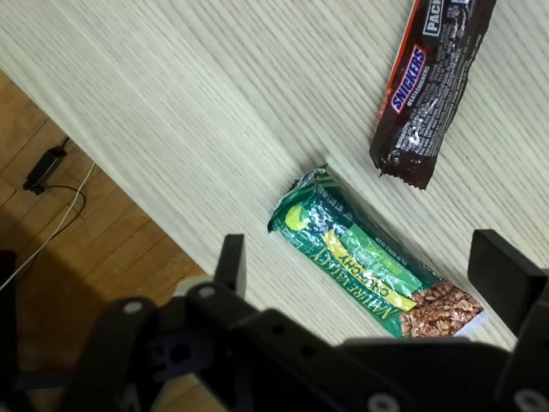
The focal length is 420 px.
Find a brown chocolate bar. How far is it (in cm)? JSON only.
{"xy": [426, 97], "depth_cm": 19.4}
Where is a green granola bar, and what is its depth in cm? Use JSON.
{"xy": [367, 260], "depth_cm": 23.1}
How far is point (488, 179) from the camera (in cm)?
23.1
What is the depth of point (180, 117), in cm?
24.0
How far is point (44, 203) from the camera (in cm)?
111.7
